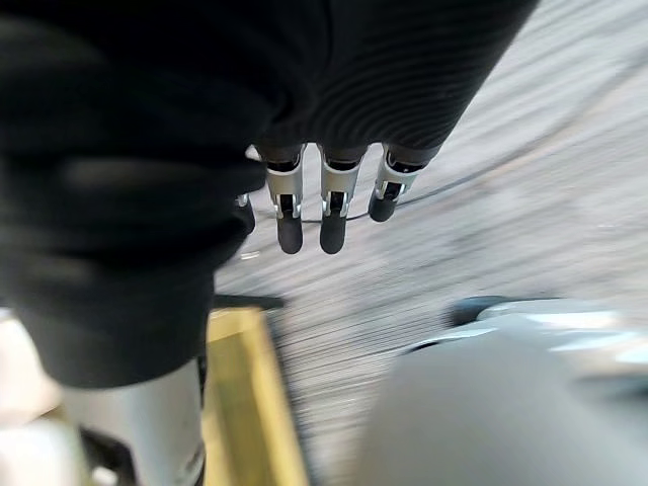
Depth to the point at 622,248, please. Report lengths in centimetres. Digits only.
42.9
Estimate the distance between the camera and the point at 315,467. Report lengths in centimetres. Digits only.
58.4
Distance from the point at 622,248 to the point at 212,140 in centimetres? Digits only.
59.6
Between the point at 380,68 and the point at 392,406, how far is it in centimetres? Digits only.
15.3
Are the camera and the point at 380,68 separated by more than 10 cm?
no
